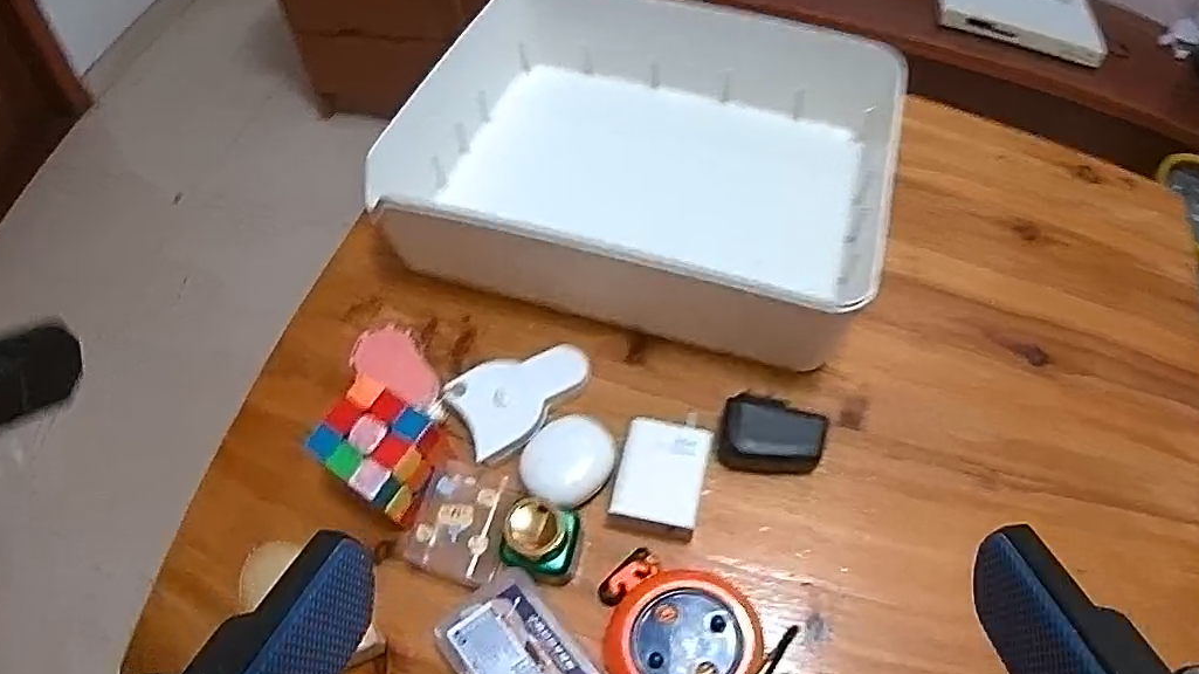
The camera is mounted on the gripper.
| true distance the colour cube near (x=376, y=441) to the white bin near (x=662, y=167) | 28.1 centimeters. |
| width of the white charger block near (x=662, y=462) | 4.4 centimeters. |
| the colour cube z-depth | 34.0 centimeters. |
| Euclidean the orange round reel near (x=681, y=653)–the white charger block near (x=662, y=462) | 10.0 centimeters. |
